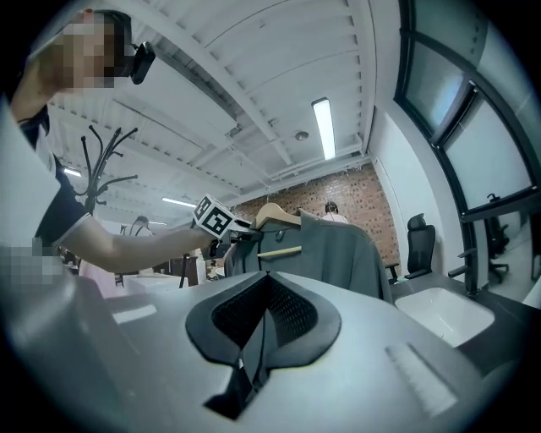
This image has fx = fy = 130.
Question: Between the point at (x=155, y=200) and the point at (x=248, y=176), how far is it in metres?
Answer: 3.30

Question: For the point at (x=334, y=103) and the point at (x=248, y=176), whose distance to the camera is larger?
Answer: point at (x=248, y=176)

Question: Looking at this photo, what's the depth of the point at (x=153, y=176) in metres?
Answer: 2.41

